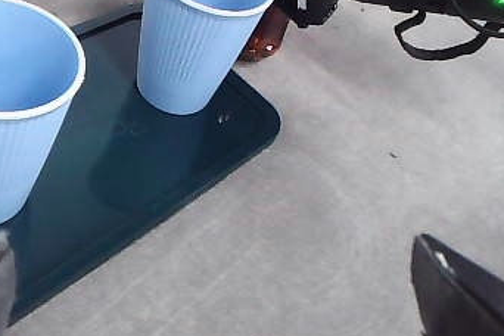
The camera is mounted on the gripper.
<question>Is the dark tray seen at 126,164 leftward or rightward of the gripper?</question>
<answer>I'd say left.</answer>
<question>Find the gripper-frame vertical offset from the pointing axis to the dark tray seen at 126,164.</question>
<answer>Move the gripper 0.127 m down.</answer>
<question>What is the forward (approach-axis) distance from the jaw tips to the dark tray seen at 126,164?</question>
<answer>Around 0.297 m to go.</answer>
